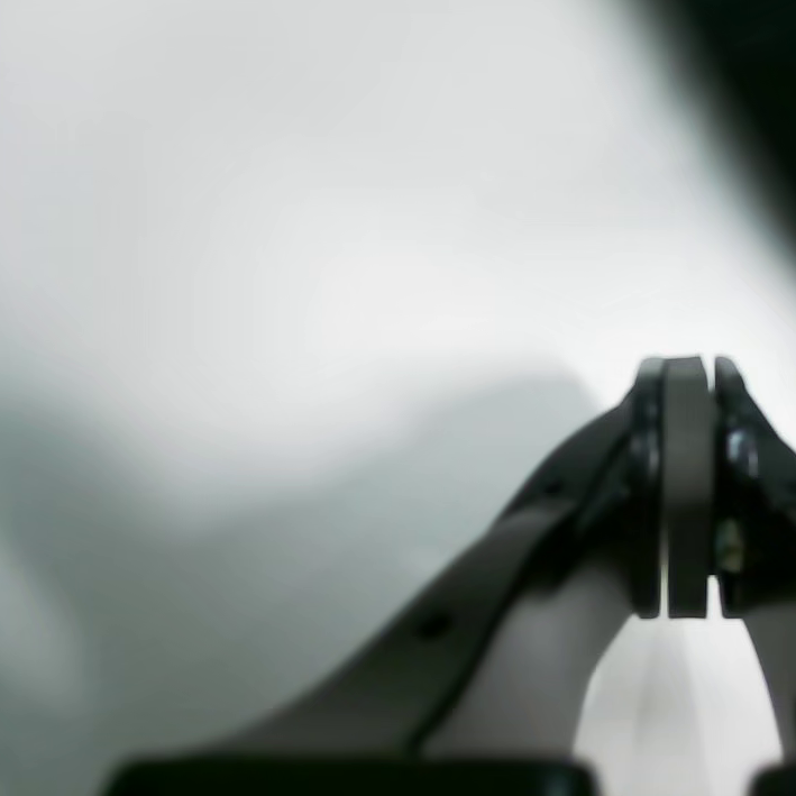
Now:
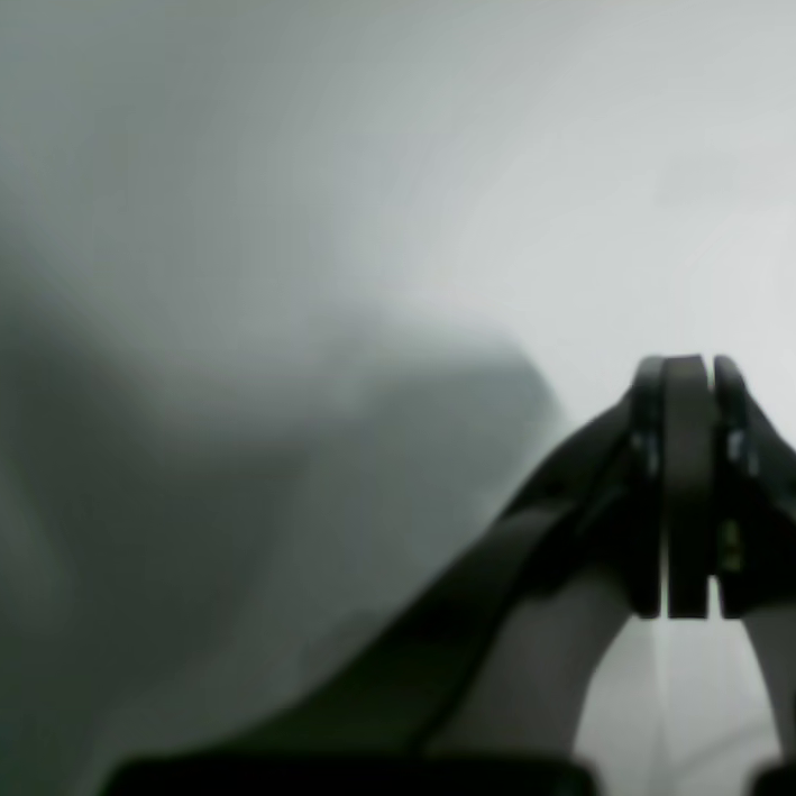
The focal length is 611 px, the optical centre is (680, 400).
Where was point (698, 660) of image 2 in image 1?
out of view
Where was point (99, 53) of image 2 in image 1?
out of view
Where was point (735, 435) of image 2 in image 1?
on the gripper
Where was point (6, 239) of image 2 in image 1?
out of view
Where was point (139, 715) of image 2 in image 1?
out of view
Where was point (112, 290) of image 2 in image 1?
out of view
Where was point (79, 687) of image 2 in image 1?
out of view
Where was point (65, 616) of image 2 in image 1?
out of view
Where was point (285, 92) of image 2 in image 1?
out of view
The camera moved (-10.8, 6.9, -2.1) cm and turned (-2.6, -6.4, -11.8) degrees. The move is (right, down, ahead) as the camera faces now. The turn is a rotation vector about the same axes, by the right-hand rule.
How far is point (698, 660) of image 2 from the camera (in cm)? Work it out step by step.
Match in image 1: out of view, so can't triangulate
Depth ≈ 15.7 cm
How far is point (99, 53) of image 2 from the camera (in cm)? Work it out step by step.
Match in image 1: out of view, so can't triangulate
Depth ≈ 17.4 cm
